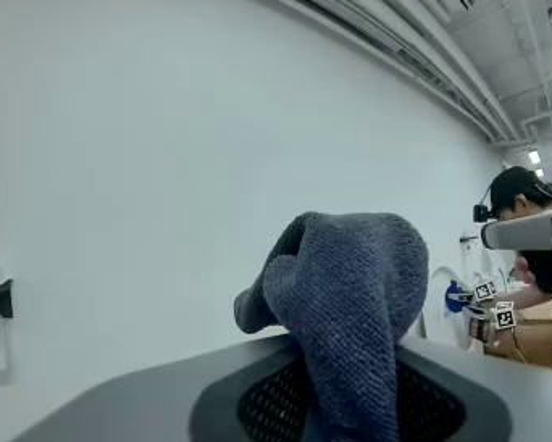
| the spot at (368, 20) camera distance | 1.23 m. |
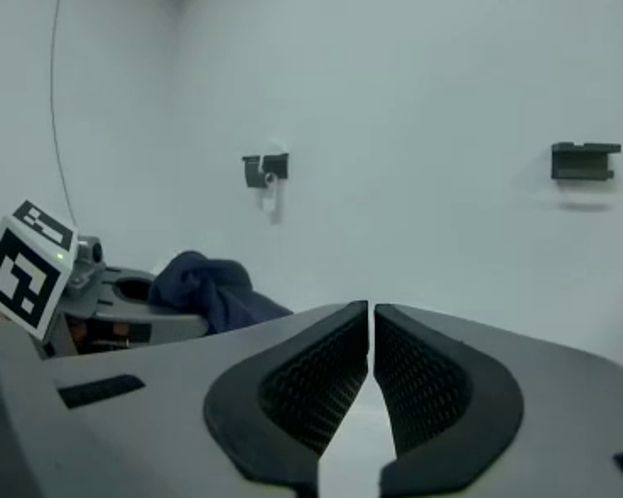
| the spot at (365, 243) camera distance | 0.90 m. |
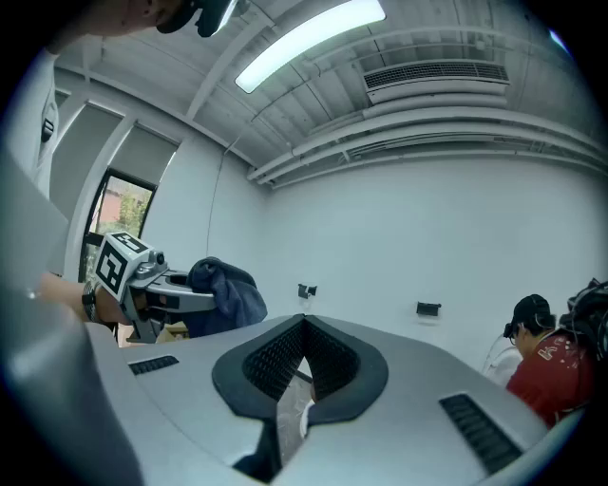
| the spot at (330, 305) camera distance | 1.30 m. |
